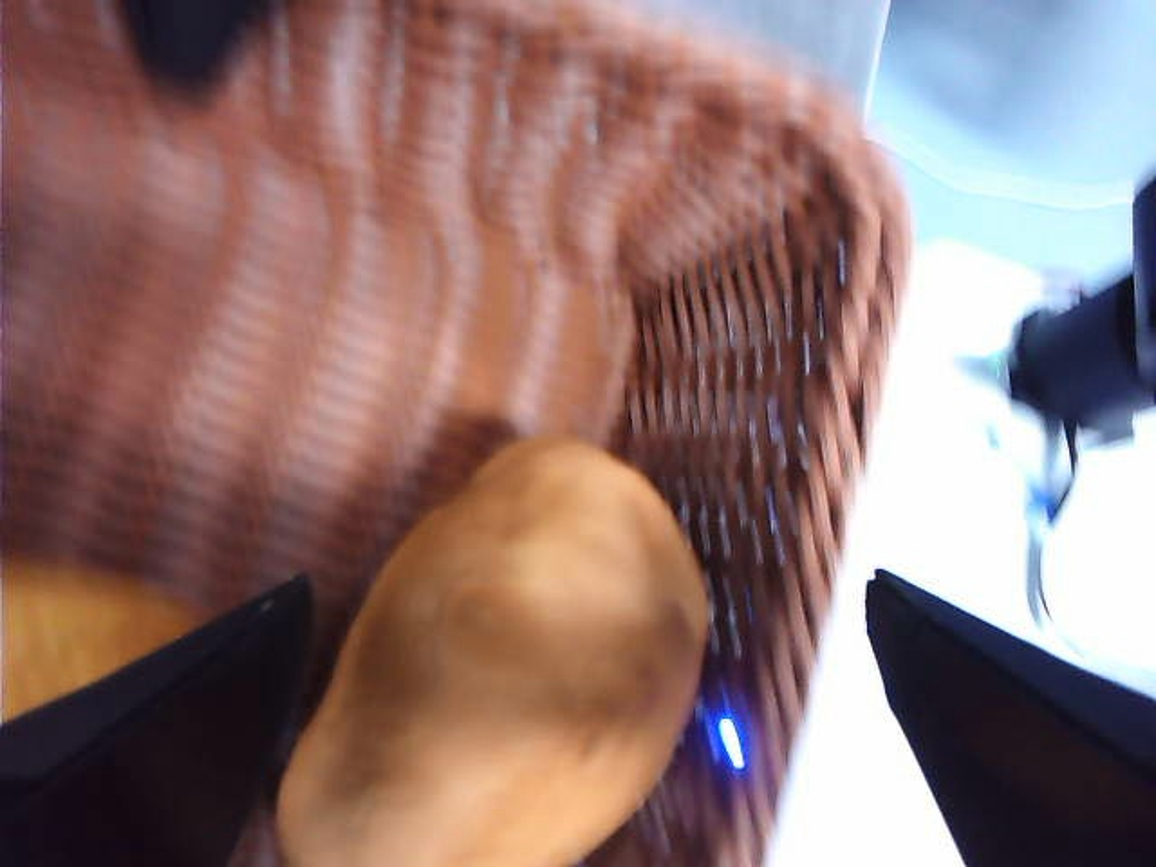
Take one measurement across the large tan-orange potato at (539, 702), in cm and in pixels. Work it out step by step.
Physical span ≈ 6.7 cm
Edges: (357, 618), (668, 762)
Span in pixels = √((668 − 357)² + (762 − 618)²) = 343 px
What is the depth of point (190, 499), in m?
0.200
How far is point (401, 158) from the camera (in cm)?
22.6
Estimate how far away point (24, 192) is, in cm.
20.1
